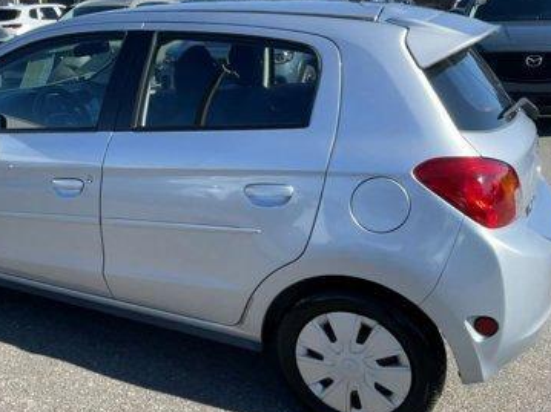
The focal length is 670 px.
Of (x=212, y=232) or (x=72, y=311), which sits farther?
(x=72, y=311)

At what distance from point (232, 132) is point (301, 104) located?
11.7 inches

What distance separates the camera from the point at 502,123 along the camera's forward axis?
2846 mm

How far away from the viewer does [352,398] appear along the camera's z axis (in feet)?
9.02

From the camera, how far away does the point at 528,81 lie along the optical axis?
7.68 metres

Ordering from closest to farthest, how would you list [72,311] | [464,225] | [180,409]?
[464,225], [180,409], [72,311]

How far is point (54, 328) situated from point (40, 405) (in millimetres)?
736

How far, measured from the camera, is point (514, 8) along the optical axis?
9065 millimetres

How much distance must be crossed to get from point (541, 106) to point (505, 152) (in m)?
5.58

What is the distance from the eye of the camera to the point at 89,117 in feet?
10.1

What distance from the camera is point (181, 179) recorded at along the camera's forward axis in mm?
2753

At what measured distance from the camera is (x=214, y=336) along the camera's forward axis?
2976 mm

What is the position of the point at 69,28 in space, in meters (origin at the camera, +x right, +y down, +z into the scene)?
(-0.98, -0.85, 3.15)

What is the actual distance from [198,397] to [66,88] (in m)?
1.73

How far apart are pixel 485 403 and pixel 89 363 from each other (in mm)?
1848

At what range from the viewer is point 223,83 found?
114 inches

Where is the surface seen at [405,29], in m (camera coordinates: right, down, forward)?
(0.50, -0.68, 2.68)

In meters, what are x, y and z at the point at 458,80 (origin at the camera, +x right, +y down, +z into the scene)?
(0.72, -0.50, 2.77)

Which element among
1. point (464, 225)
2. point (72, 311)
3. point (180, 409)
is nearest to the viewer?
point (464, 225)

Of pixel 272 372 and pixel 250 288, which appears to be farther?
pixel 272 372

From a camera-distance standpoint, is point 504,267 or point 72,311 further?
point 72,311

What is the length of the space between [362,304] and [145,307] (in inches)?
42.2

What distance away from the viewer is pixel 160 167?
2797 millimetres
